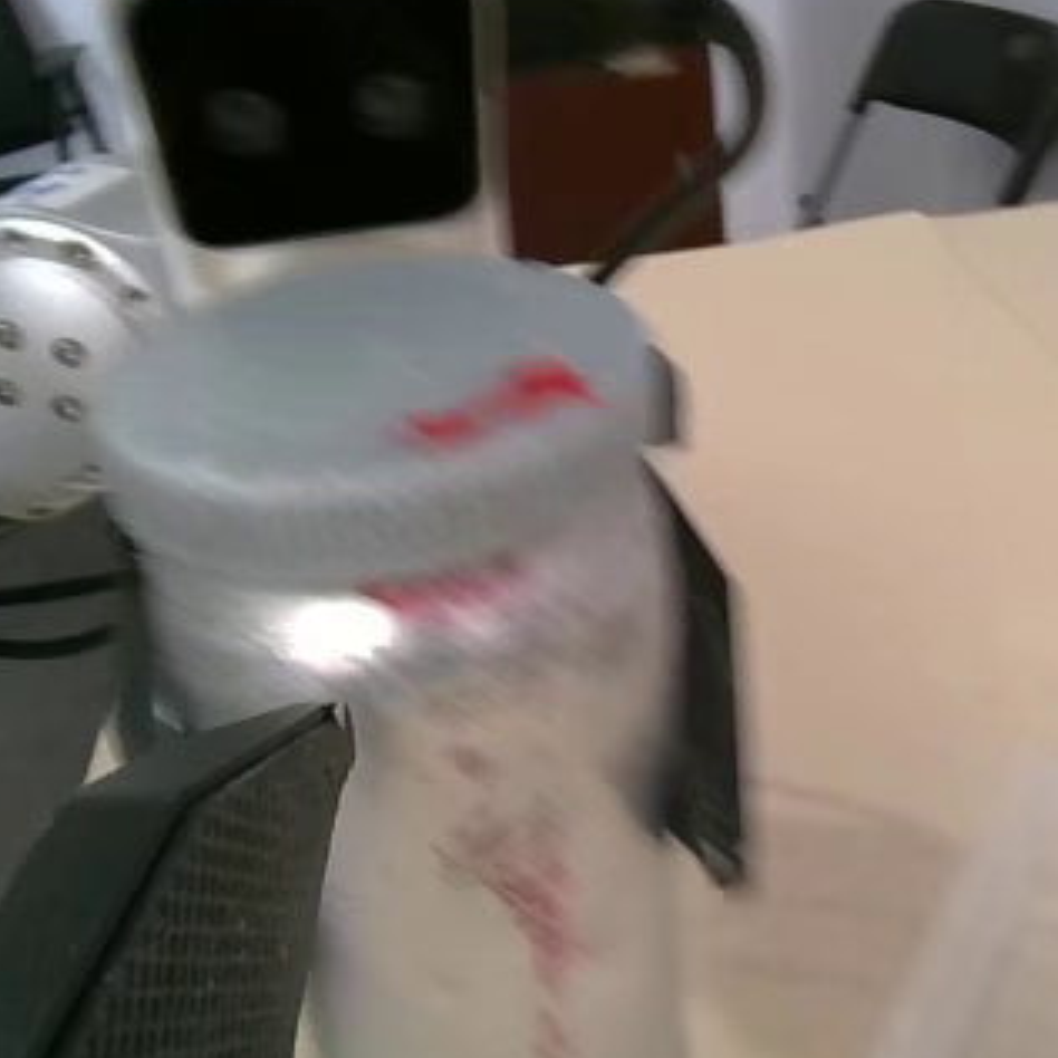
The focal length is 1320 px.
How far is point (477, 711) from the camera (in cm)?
11.9
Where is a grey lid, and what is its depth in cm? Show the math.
Location: (393, 420)
Edges: (103, 465), (649, 377)
Apparent size = √((649 − 103)² + (465 − 377)²) = 553 px
Real size ≈ 4.9 cm
Depth = focal length × real size ÷ apparent size = 1320 × 4.9 ÷ 553 = 11.7 cm
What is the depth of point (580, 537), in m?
0.120
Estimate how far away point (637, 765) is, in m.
0.136
